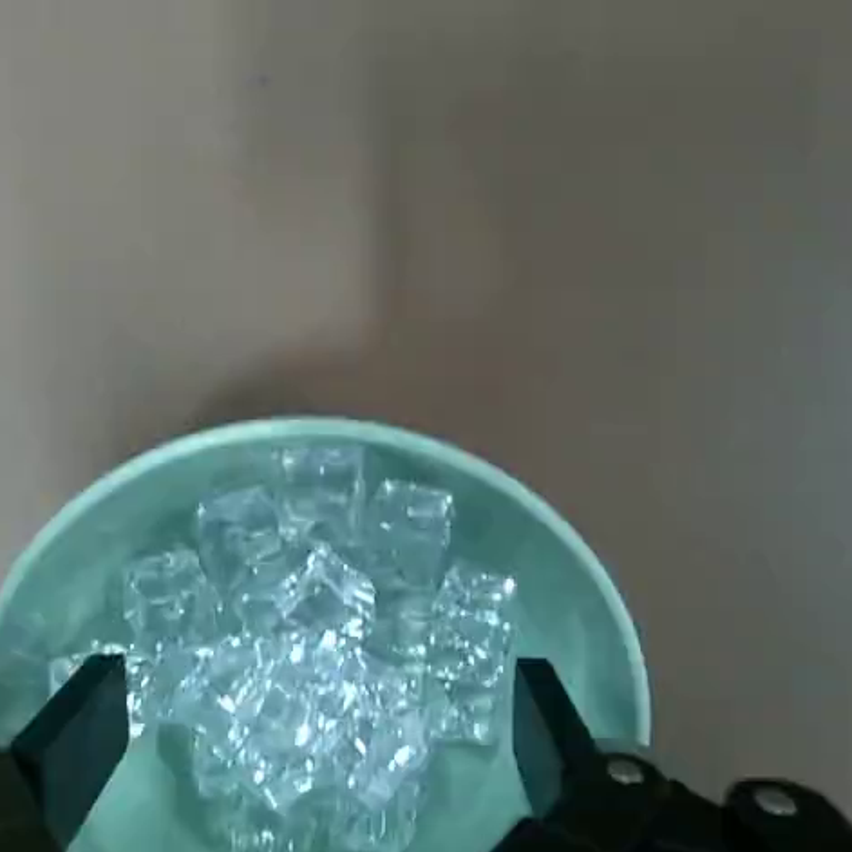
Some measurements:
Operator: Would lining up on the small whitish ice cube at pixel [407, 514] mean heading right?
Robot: Yes
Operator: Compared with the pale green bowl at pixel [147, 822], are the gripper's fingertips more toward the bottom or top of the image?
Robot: Top
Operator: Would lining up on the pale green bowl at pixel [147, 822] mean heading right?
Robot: No
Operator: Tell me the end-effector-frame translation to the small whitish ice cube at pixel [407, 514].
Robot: Right by 1.9 cm, up by 3.4 cm and forward by 0.9 cm
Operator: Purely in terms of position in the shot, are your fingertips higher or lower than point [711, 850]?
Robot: Higher
